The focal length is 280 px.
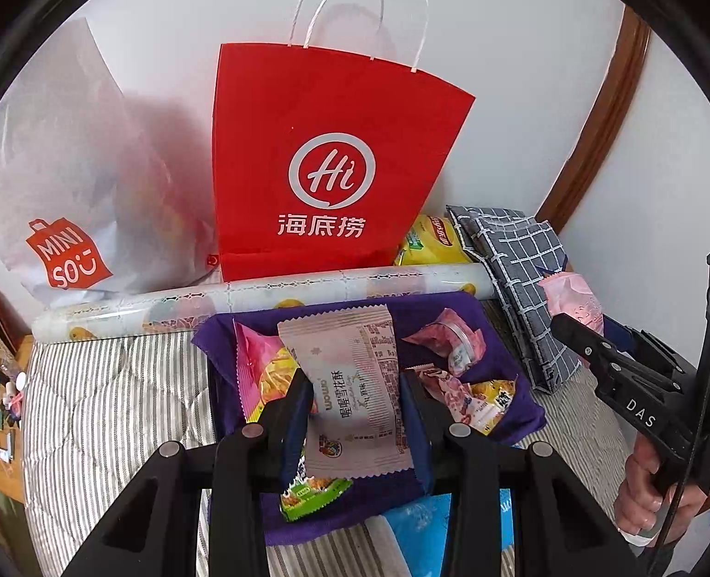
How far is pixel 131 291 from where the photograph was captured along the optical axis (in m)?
0.23

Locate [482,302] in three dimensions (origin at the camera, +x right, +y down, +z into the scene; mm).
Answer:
(206, 21, 428)

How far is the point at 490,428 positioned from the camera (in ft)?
0.81

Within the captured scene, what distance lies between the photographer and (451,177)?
1.447ft

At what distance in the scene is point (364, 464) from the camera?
102 millimetres

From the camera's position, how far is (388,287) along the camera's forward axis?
32.7cm

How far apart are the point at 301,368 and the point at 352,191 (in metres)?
0.21

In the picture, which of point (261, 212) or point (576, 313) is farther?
point (261, 212)

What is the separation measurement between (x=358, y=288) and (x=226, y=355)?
155 mm

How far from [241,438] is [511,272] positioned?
0.39 meters

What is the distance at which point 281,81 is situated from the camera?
6.75 inches

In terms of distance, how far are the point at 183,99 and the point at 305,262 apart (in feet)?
0.83

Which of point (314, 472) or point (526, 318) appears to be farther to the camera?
point (526, 318)

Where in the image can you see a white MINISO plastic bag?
[69,178]

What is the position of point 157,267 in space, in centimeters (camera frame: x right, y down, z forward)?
(-20.2, -2.4, 23.9)

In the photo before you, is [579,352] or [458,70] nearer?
[579,352]

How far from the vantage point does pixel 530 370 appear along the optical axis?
0.34 metres

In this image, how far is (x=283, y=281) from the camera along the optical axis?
0.28 meters

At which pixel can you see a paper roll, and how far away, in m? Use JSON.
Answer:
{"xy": [268, 294], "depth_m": 0.273}

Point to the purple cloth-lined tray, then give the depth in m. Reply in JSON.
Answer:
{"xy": [512, 367], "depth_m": 0.299}

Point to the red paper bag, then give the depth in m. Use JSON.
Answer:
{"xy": [332, 169], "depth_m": 0.251}

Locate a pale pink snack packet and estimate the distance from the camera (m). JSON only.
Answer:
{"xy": [351, 386], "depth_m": 0.108}

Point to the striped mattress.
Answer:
[106,400]
